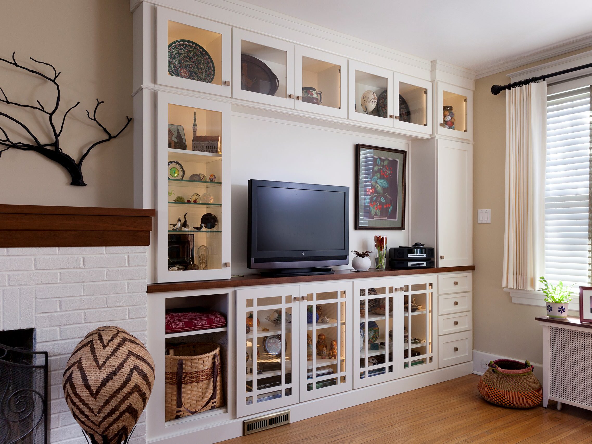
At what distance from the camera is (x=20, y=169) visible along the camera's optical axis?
7.03 feet

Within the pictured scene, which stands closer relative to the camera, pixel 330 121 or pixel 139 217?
pixel 139 217

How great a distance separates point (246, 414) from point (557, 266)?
102 inches

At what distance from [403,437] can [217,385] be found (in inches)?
45.1

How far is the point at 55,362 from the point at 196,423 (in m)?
0.86

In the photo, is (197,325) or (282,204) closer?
(197,325)

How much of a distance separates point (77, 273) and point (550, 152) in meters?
3.43

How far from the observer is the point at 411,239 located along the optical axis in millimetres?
3810

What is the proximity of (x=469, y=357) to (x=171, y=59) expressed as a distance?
11.2ft

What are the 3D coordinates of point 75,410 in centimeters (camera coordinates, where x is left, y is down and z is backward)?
(88, 75, -165)

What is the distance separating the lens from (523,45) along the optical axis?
329 cm

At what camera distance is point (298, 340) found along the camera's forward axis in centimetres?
274

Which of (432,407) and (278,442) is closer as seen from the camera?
(278,442)

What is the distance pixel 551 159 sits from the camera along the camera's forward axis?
333 cm

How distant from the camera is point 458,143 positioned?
3748 millimetres

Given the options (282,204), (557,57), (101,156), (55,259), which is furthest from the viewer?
(557,57)

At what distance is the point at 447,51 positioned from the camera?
338cm

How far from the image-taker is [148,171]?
7.47 feet

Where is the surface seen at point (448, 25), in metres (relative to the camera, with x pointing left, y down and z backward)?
(-1.06, -1.36, -2.93)

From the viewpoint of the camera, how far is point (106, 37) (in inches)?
94.4

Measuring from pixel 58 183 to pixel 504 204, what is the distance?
3330 mm

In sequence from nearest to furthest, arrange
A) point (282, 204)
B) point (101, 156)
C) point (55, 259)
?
point (55, 259)
point (101, 156)
point (282, 204)

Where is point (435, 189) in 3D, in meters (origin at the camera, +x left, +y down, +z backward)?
(-1.19, -0.28, -3.60)
